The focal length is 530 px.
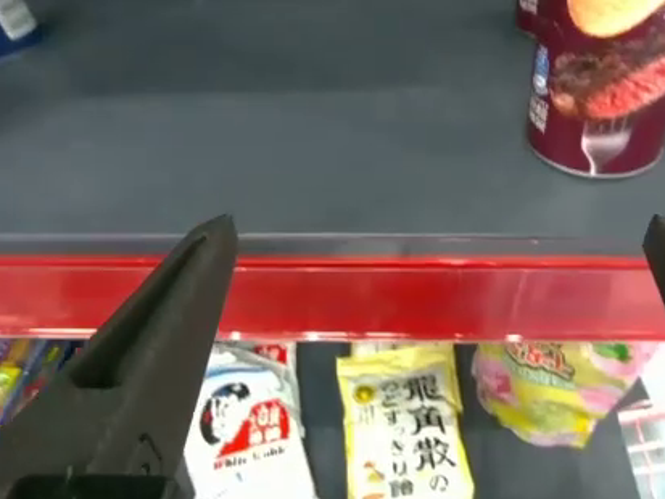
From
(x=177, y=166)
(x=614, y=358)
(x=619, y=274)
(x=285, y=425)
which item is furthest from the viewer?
(x=285, y=425)

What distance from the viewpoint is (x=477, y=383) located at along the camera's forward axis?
23.51 inches

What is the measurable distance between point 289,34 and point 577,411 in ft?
1.40

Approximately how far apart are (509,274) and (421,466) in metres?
0.38

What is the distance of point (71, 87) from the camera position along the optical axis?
0.35 m

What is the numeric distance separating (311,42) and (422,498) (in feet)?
1.40

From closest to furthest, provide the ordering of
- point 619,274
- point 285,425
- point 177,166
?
point 619,274, point 177,166, point 285,425

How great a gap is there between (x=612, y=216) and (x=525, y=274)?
1.86 inches

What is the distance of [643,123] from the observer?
0.21m

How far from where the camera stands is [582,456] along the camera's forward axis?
53.4 centimetres

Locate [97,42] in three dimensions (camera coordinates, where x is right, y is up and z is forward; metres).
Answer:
(-0.163, 0.145, 0.393)

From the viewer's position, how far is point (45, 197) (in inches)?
10.77

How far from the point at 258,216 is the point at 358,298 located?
0.06 meters

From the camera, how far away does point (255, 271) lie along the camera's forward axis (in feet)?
0.75

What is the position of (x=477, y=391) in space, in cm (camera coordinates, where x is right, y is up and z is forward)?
(16.9, -16.6, 59.5)

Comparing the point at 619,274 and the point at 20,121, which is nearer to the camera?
the point at 619,274

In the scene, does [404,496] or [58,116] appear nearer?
[58,116]

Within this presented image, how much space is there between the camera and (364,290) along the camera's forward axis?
0.734 ft

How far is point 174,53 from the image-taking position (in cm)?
36.7

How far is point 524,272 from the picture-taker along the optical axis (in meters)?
0.21

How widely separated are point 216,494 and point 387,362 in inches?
8.79

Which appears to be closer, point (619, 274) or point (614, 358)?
point (619, 274)

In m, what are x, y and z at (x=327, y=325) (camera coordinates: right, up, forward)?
(-0.001, -0.033, 0.231)
